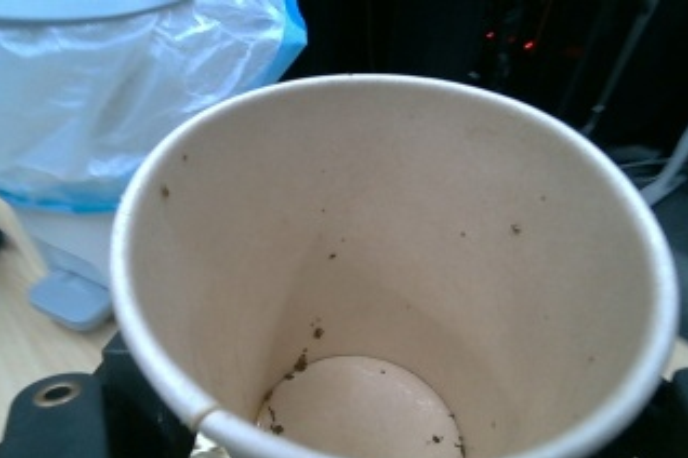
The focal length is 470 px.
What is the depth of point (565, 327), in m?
0.085
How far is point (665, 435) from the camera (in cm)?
6.5
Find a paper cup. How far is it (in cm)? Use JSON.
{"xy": [392, 292], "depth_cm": 14.5}
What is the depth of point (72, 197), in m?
0.286
